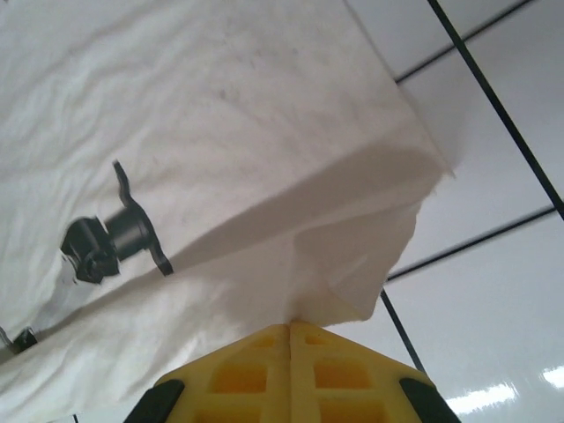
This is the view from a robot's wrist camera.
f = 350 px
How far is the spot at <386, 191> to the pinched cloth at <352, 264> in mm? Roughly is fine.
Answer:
The spot at <386, 191> and the pinched cloth at <352, 264> are 47 millimetres apart.
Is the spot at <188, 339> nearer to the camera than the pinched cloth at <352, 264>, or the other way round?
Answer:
In the depth comparison of the pinched cloth at <352, 264> and the spot at <188, 339>, the closer one is the pinched cloth at <352, 264>.
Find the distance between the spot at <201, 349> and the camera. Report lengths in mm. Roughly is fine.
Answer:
Seen from the camera, the spot at <201, 349> lies at a depth of 251 millimetres.
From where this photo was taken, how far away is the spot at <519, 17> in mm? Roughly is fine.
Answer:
The z-distance from the camera to the spot at <519, 17> is 176 millimetres.
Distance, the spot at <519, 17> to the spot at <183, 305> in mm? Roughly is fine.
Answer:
As the crow flies, the spot at <519, 17> to the spot at <183, 305> is 269 millimetres.
